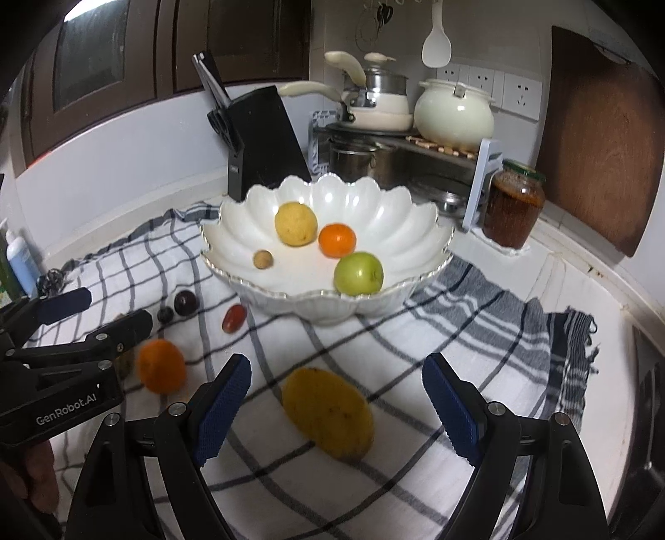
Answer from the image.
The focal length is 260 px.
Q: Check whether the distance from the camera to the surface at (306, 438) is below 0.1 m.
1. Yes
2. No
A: 2
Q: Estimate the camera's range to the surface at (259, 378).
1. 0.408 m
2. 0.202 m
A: 2
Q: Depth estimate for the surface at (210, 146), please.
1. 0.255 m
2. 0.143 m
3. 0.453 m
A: 3
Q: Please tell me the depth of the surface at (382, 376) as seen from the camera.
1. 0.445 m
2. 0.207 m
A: 2
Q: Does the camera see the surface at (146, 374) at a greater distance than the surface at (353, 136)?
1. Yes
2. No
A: 2
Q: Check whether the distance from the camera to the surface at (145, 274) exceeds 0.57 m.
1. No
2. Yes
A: 1
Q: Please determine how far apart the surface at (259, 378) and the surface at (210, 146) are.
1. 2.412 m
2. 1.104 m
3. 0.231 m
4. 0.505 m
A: 4
